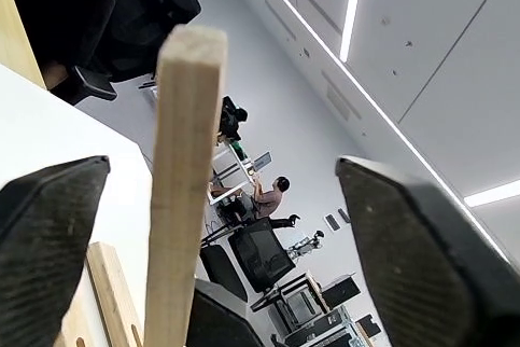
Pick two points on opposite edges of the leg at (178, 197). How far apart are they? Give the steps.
True span ≈ 1.3 cm
Opposite edges: (152, 195), (207, 200)
Apparent span = √((207 − 152)² + (200 − 195)²) = 55 px
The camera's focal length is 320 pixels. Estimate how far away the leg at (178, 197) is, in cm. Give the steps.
Depth = focal length × true span ÷ apparent span = 320 × 1.3 ÷ 55 = 7.6 cm
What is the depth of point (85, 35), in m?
0.927
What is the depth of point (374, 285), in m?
0.077
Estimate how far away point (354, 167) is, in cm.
8.5
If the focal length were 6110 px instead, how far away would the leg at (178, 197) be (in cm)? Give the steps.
Depth = focal length × true span ÷ apparent span = 6110 × 1.3 ÷ 55 = 144.4 cm
